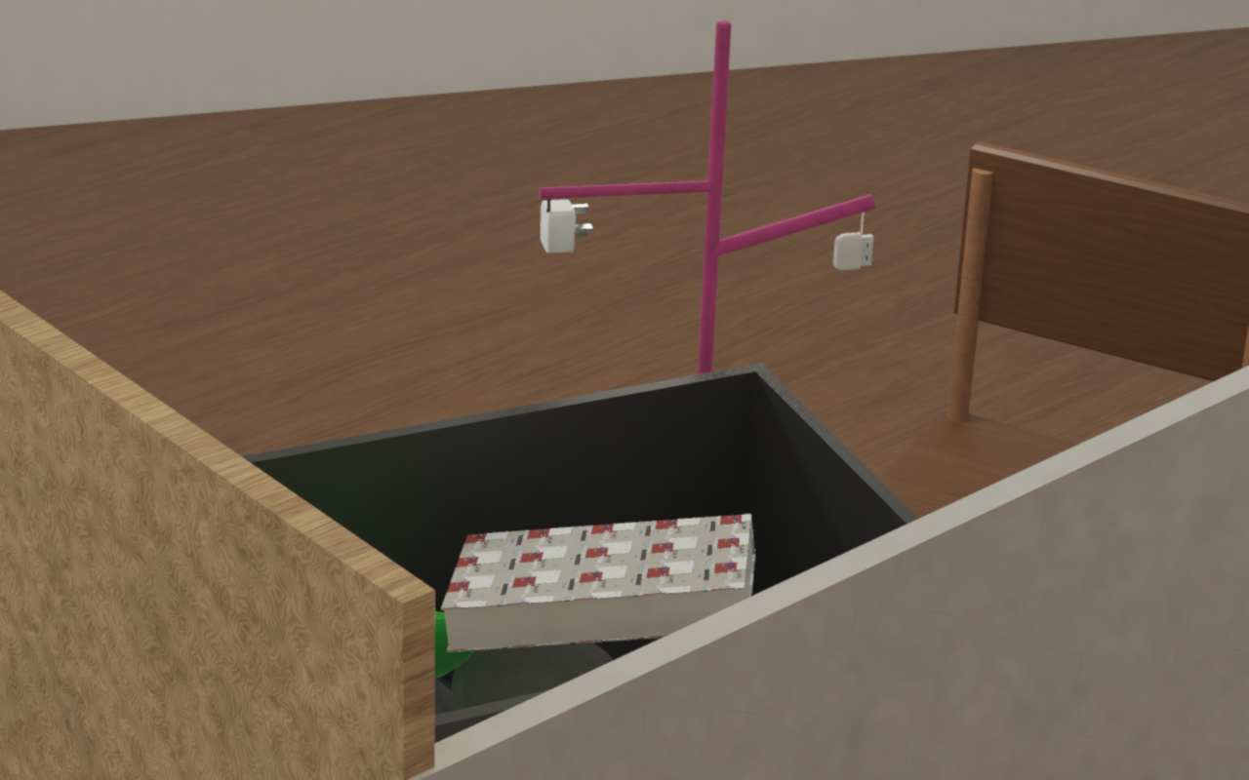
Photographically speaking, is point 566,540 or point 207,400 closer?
point 566,540

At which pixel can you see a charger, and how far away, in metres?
(561,225), 2.371 metres

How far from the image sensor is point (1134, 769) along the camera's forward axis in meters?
1.92

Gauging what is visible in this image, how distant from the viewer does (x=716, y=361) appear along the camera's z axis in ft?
15.75

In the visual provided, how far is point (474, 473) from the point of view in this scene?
2289 millimetres

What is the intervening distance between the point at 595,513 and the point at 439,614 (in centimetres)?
17.8

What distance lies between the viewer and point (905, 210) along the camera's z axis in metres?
5.38

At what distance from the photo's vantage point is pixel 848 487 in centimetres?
223.1

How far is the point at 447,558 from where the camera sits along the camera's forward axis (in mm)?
2317

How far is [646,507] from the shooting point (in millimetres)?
2378

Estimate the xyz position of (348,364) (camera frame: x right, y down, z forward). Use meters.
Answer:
(-0.473, -0.044, 4.745)

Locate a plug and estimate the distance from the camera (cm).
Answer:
(853, 251), 245.6 cm

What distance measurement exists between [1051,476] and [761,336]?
3.18 m

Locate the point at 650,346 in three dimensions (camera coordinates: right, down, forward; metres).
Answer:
(0.045, -0.076, 4.839)

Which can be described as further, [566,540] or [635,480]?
[635,480]

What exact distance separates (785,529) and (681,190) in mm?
305

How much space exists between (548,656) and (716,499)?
0.25 m

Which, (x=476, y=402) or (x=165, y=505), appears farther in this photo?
(x=476, y=402)

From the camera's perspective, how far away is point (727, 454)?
2.39m
